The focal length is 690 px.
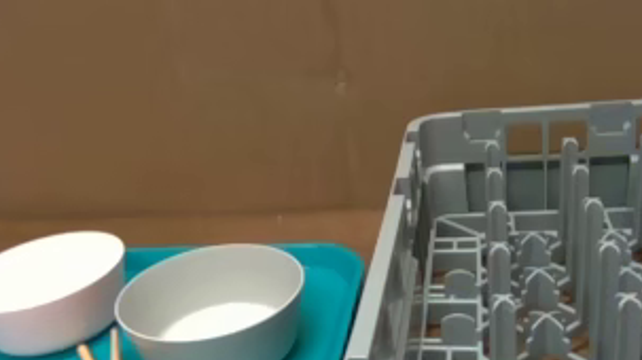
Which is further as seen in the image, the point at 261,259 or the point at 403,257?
the point at 261,259

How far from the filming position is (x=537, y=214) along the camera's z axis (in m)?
0.54

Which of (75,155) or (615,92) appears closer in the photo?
(615,92)

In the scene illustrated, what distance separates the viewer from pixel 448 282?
446 mm

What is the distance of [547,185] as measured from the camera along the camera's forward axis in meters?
0.54

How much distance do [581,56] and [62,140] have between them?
493mm

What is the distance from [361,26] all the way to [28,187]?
39.9cm

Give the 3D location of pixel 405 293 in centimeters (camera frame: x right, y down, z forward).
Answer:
(4.6, 6.2, 37.0)

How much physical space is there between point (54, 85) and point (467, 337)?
48.0 centimetres

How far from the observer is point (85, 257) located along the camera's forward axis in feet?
1.74

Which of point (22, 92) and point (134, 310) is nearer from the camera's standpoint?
point (134, 310)

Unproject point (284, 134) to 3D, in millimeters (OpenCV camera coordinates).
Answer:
(-33, -40, 638)

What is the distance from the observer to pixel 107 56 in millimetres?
651

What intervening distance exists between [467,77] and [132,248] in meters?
0.32

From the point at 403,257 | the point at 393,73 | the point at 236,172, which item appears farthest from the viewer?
the point at 236,172

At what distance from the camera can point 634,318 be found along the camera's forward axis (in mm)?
283

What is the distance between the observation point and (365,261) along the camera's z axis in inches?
21.40

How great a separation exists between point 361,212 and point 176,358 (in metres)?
0.29

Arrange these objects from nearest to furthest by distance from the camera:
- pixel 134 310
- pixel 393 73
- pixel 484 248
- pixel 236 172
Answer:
pixel 134 310, pixel 484 248, pixel 393 73, pixel 236 172

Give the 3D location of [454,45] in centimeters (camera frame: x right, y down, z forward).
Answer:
(10.9, -10.9, 57.3)

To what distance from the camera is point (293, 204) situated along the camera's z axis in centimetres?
66.4

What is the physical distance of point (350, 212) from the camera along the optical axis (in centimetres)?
64.0

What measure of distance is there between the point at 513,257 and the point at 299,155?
0.23 m
